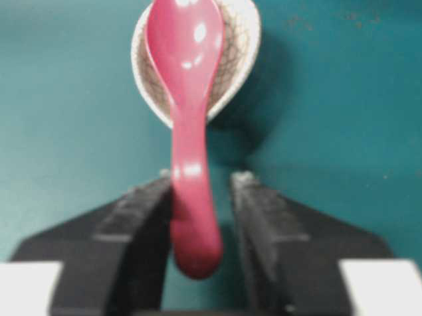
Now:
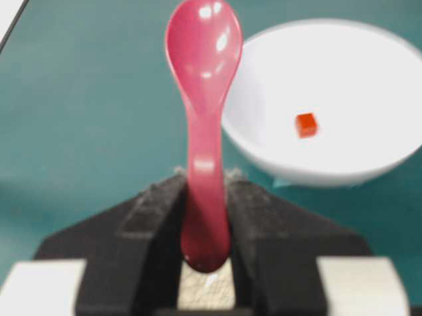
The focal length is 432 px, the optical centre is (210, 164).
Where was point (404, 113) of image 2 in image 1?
out of view
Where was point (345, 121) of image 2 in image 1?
out of view
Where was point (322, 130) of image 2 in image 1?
out of view
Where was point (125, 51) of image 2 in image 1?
out of view
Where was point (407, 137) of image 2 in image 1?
out of view
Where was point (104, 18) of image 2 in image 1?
out of view
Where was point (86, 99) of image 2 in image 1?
out of view
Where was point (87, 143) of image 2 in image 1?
out of view
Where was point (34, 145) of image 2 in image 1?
out of view
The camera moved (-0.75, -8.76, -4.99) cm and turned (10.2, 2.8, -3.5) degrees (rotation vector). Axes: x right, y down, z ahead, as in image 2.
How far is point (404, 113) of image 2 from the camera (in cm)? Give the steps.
Same point in image 1: out of view, so can't triangulate
Depth by eye ≈ 32.3 cm
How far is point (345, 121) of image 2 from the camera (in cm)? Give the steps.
Same point in image 1: out of view, so can't triangulate
Depth by eye ≈ 36.3 cm
